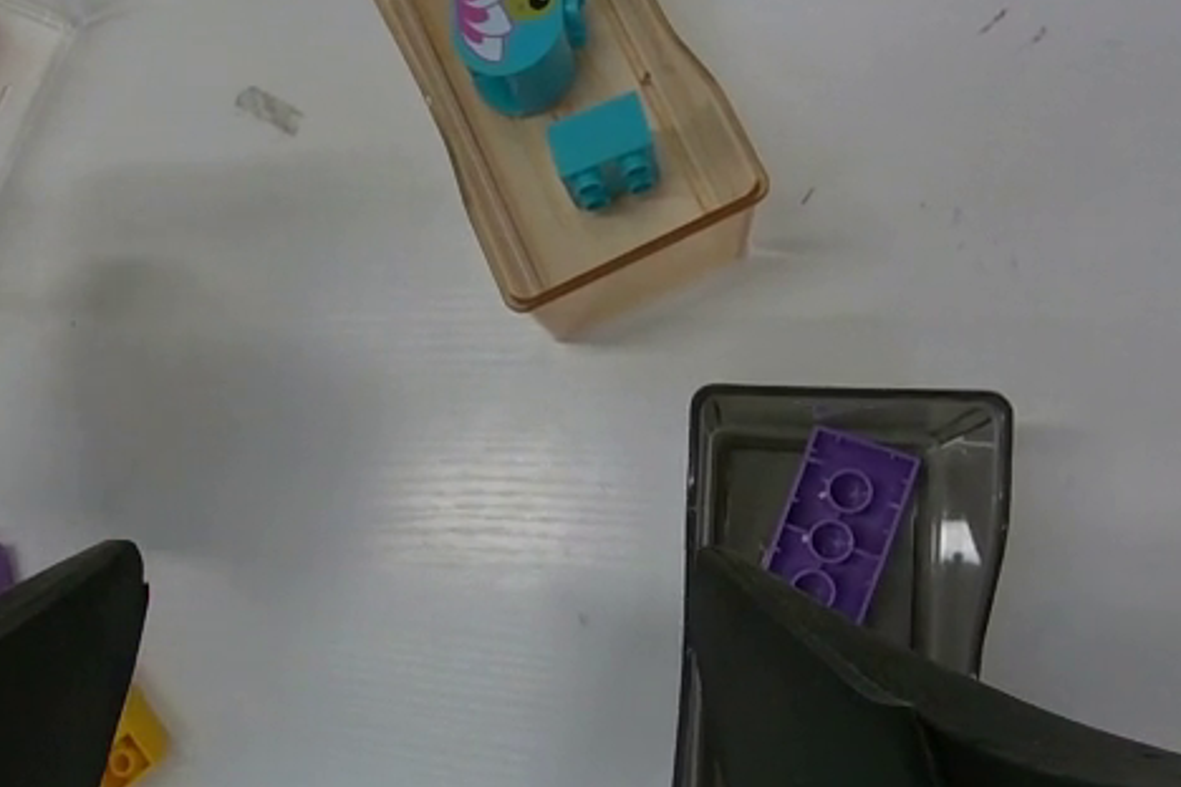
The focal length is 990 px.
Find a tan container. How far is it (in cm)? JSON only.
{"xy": [538, 266], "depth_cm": 35.3}
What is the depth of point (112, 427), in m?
0.392
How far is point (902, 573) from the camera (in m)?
0.310
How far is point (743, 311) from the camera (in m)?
0.333
